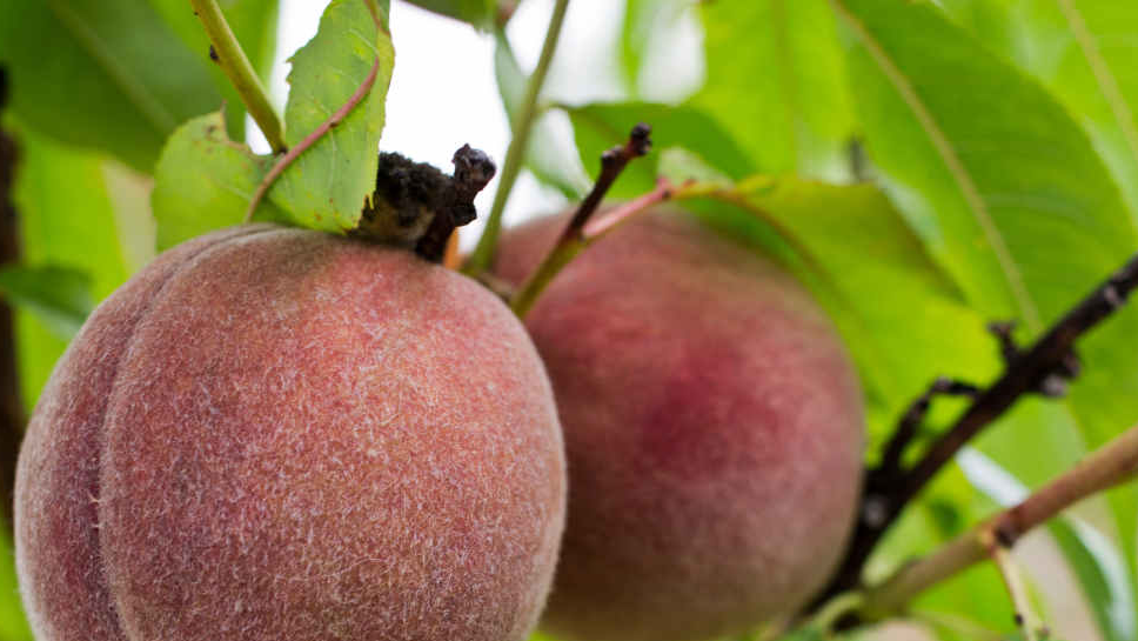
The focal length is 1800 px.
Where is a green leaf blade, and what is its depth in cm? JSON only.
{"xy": [862, 282], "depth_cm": 27.3}
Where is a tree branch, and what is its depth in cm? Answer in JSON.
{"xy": [982, 414], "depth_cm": 27.4}
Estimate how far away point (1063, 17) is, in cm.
28.4
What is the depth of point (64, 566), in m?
0.205
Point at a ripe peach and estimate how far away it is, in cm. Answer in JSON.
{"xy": [287, 503], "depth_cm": 19.9}
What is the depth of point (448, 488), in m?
0.204
